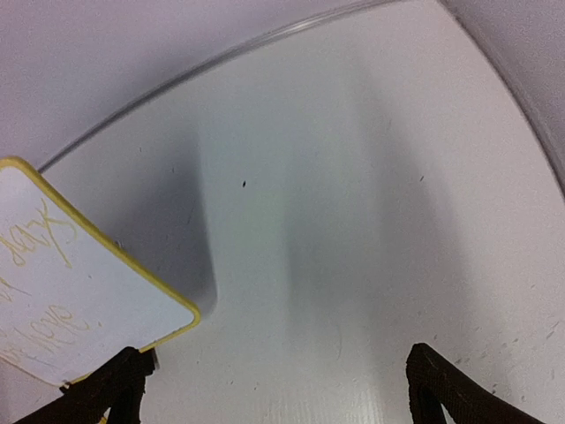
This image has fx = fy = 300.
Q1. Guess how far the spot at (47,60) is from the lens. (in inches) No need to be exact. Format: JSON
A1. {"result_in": 15}

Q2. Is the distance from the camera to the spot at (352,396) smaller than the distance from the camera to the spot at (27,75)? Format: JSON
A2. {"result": true}

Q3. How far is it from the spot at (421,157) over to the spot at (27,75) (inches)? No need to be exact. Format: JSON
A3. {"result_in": 25}

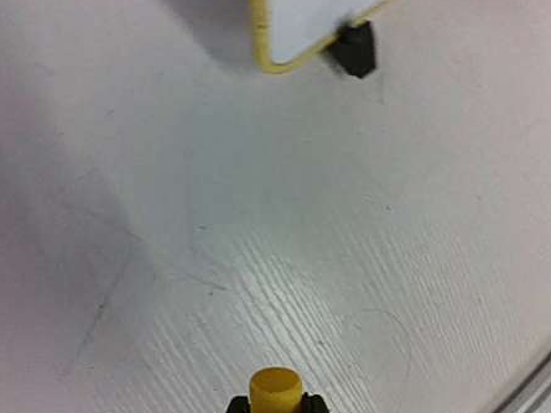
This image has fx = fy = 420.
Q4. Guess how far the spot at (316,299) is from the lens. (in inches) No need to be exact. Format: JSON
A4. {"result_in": 9}

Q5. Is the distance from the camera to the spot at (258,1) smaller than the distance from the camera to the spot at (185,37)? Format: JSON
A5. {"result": true}

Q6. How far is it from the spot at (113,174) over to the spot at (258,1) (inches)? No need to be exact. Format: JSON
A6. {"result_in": 4}

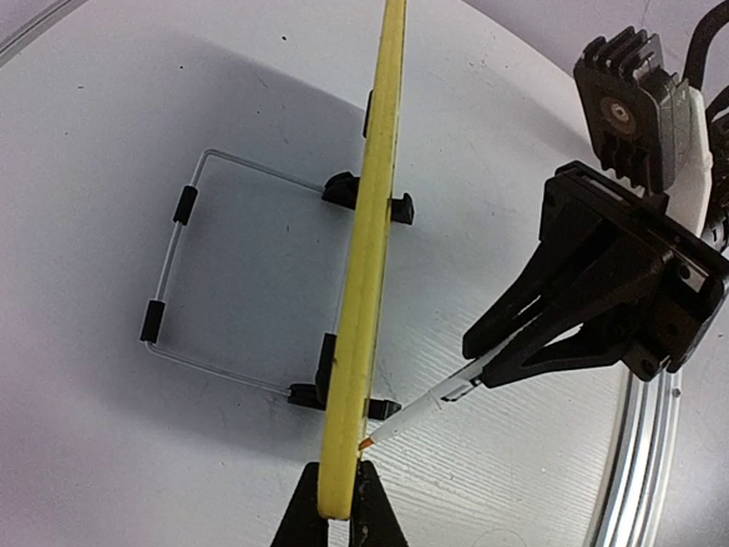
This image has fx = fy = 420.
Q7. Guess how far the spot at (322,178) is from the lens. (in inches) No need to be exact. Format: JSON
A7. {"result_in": 13}

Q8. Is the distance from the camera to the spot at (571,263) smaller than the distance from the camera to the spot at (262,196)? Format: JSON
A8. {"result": true}

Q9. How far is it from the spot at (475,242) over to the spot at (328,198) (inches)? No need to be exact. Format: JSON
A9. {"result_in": 5}

